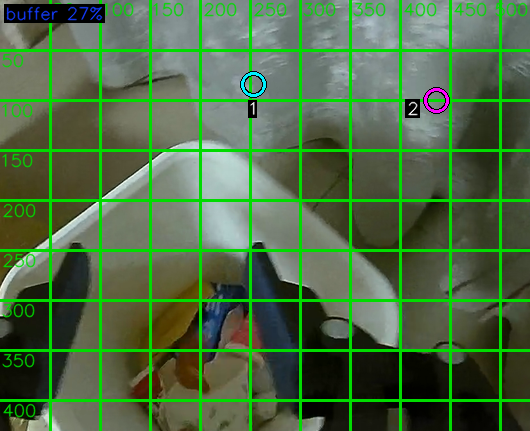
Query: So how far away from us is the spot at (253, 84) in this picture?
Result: About 44.9 cm
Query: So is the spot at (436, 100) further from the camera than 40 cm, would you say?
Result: No
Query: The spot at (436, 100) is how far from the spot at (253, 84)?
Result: About 23.8 cm
